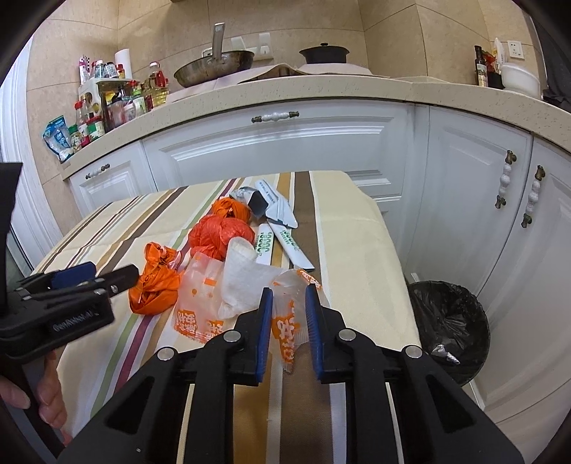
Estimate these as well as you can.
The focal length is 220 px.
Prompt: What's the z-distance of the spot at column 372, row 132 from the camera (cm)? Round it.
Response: 53 centimetres

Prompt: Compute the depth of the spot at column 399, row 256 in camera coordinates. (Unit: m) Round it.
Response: 0.81 metres

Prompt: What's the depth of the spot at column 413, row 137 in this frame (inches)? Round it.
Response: 21 inches

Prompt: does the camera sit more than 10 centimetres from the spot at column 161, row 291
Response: yes

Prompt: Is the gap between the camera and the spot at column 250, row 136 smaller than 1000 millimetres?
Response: yes

